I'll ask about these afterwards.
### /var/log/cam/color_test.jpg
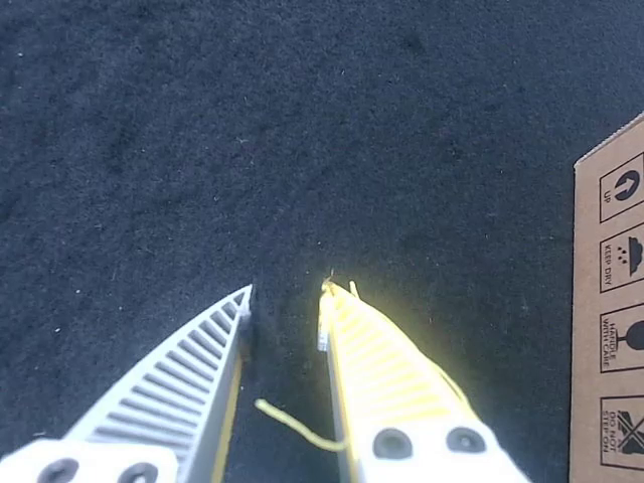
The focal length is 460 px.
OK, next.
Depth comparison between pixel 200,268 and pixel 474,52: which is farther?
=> Pixel 474,52.
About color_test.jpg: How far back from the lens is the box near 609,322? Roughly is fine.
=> 0.18m.
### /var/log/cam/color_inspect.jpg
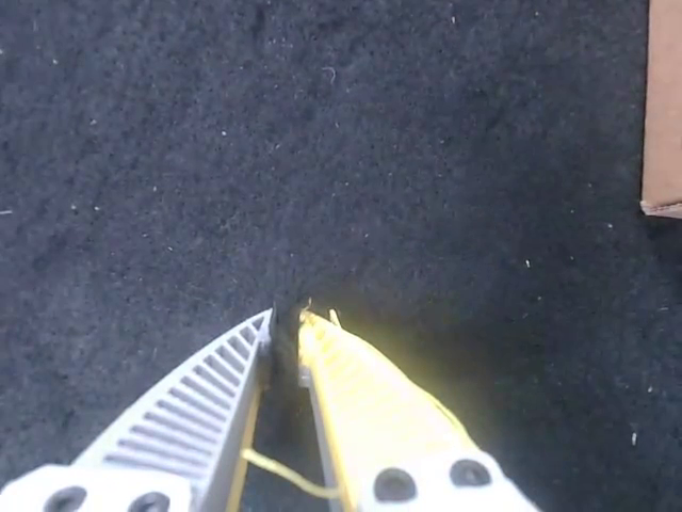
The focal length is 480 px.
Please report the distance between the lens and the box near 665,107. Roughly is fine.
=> 0.14m.
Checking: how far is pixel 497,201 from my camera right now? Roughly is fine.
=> 0.15m.
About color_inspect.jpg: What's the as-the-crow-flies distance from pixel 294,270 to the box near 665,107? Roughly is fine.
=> 0.12m.
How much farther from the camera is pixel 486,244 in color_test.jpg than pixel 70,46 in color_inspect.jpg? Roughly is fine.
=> 0.06m.
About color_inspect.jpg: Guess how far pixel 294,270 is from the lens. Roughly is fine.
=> 0.14m.
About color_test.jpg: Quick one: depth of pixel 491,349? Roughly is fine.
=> 0.18m.
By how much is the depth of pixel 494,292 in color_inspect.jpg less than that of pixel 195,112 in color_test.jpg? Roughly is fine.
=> 0.05m.
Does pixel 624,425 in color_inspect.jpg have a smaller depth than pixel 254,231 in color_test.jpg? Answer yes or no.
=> Yes.
